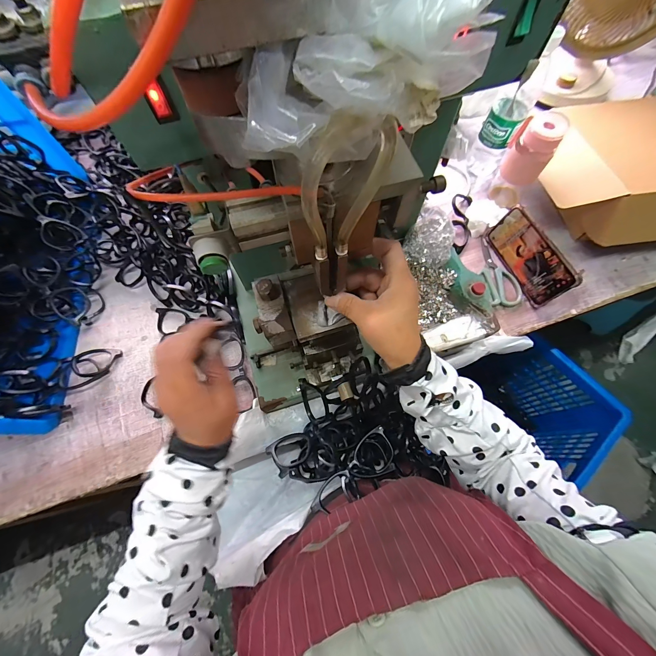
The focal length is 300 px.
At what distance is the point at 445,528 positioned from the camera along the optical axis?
246 mm

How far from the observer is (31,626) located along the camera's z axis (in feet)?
3.002

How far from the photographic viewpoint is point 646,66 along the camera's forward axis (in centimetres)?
82.5

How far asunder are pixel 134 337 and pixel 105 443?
0.168 metres

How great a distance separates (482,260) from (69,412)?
0.743m

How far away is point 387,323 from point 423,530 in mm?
181

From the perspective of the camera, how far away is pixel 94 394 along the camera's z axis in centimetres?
46.4

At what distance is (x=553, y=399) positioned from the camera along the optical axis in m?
0.959

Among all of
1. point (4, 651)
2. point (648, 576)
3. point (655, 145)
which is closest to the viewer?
point (648, 576)

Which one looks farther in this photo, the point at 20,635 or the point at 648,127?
the point at 20,635

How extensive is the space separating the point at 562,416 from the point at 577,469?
0.807 ft

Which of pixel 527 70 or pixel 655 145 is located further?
pixel 655 145

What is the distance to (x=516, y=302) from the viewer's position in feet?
1.683

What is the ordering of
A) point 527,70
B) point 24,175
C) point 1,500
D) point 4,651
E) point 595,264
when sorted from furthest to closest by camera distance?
point 4,651 → point 595,264 → point 24,175 → point 1,500 → point 527,70

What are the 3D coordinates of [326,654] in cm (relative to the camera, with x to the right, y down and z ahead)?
(-0.1, 21.7, 19.6)

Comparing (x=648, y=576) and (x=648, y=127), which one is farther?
(x=648, y=127)

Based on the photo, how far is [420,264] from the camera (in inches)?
18.04

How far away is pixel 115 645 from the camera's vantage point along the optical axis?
0.230 meters

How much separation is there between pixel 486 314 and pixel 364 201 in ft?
1.093

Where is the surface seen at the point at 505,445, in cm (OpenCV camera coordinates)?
(18.1, 12.0, 30.2)

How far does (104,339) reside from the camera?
500 millimetres

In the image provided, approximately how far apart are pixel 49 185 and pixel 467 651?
79.9cm

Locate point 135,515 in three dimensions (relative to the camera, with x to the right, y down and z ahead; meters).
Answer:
(-0.177, 0.173, 0.272)
